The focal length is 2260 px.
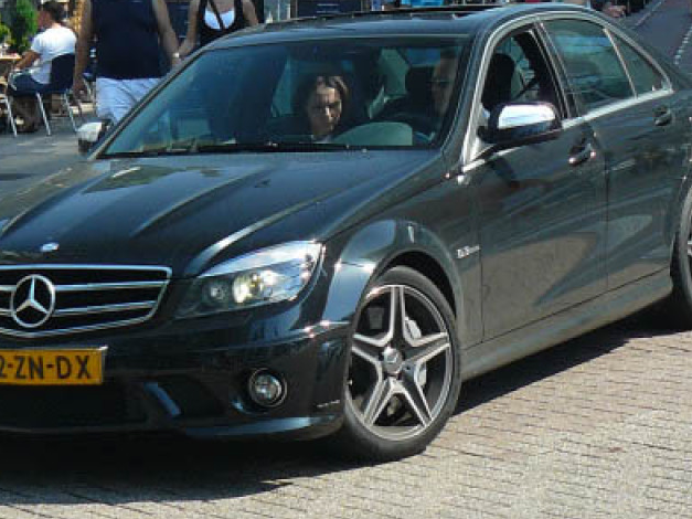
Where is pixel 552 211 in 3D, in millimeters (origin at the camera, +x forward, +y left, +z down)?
(8493, -774, -180)

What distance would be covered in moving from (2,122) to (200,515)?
19280 millimetres

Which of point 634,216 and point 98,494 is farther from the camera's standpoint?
point 634,216

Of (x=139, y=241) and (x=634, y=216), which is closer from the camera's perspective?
(x=139, y=241)

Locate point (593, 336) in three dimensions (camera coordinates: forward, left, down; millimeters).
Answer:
(10047, -1095, 340)

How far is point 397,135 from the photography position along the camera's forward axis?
26.6ft

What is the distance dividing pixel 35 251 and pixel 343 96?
1.60 m

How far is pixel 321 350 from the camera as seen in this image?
706 cm

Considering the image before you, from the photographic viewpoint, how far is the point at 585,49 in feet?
30.7

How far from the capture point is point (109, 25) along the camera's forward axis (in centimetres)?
1439

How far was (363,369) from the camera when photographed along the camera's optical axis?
734 centimetres

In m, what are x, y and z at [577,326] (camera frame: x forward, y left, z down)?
(8.74, -0.89, 0.26)

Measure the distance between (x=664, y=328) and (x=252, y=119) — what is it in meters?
2.56

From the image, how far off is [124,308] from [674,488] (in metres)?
1.77

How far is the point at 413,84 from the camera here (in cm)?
833

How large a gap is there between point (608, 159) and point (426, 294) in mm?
1712

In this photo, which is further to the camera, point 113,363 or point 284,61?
point 284,61

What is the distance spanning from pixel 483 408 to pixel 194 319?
68.9 inches

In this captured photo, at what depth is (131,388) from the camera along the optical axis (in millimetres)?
6979

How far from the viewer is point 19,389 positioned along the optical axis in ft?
23.5

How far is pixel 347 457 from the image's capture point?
7.36 m
